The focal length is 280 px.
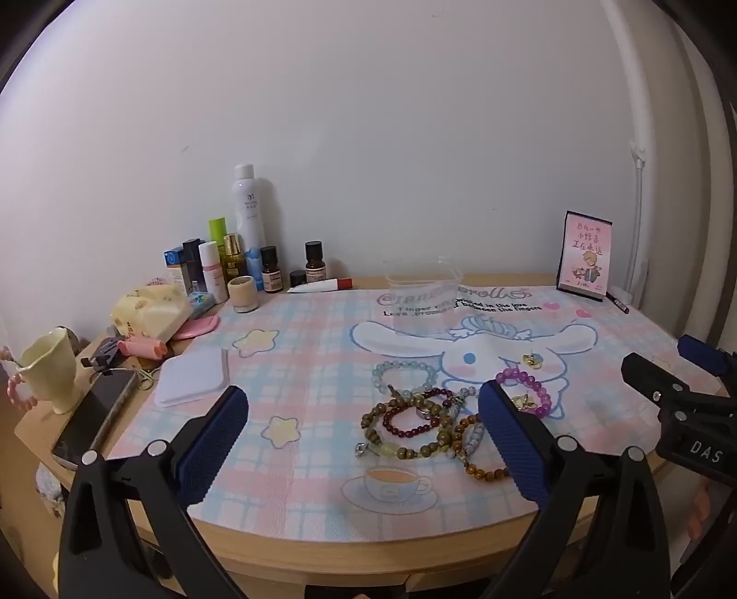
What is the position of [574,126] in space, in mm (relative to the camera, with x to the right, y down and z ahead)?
(496, -432, 423)

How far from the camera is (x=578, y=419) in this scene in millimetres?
197

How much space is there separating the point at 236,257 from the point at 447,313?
371 millimetres

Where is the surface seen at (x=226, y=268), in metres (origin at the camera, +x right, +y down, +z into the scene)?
(-0.253, -0.075, 0.472)

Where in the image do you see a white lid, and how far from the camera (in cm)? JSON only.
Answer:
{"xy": [194, 376], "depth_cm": 27.2}

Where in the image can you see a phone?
(95, 417)

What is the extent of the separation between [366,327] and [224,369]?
0.612ft

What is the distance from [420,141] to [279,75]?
313 millimetres

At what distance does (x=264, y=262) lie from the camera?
19.08 inches

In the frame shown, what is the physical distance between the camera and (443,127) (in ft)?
1.48

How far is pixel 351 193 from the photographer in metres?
0.51

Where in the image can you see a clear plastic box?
(424, 288)

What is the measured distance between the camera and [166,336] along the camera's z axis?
0.33 meters

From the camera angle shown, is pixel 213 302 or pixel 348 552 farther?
pixel 213 302

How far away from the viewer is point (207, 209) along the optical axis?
0.49m

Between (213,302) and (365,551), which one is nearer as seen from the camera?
(365,551)

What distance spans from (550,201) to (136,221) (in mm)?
956

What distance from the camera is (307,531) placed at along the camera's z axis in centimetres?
13.8

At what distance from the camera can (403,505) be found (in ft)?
0.51

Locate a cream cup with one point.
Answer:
(49, 369)

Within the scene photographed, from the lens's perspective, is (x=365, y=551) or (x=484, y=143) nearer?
(x=365, y=551)
